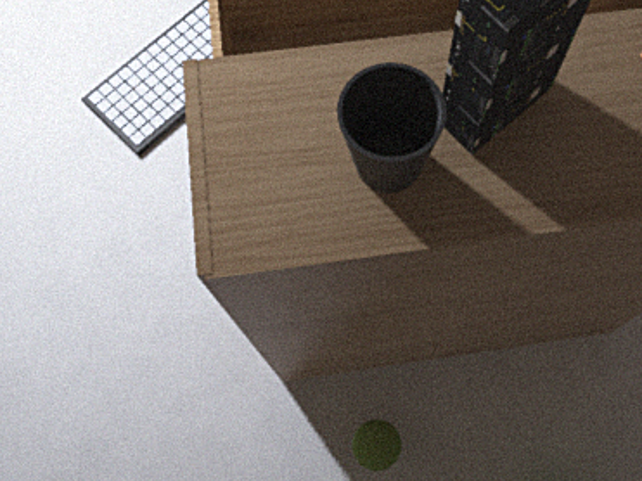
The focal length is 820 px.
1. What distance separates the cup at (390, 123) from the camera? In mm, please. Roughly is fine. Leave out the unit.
592
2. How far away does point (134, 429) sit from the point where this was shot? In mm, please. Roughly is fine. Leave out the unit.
1124
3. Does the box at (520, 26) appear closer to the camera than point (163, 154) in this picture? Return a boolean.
True
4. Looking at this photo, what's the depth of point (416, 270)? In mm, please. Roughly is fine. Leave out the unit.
639
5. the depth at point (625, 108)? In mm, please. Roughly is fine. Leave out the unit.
605
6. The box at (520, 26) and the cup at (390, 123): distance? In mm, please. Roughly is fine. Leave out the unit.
169
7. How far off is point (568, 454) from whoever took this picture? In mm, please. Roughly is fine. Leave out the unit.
1079
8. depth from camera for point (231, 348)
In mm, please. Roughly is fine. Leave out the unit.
1147
